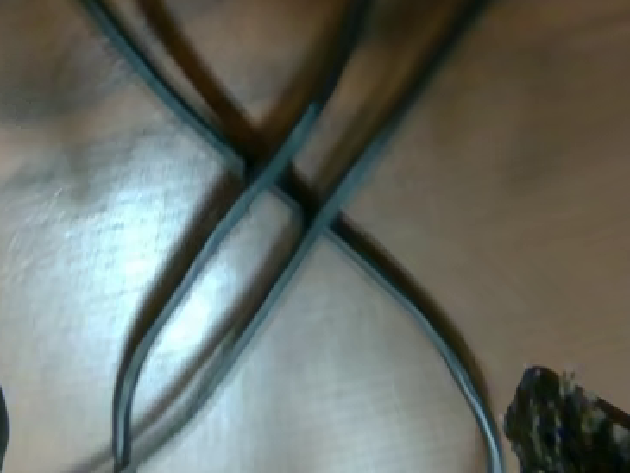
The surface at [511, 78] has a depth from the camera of 116 millimetres.
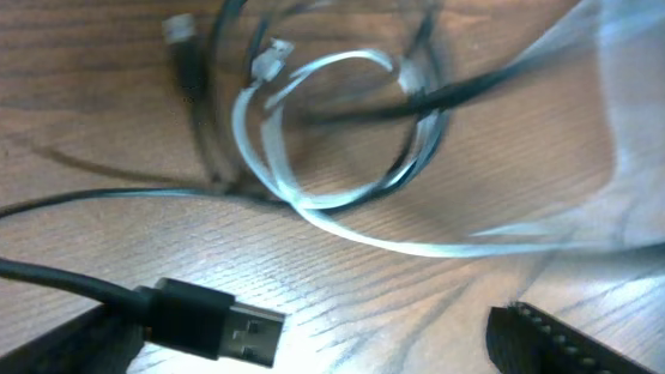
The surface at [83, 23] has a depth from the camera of 201 millimetres.
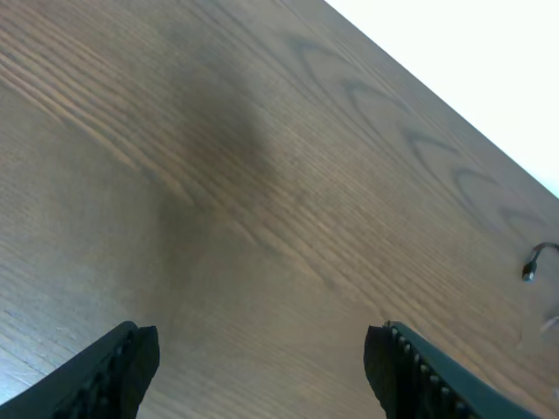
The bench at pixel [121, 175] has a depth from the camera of 338 millimetres.
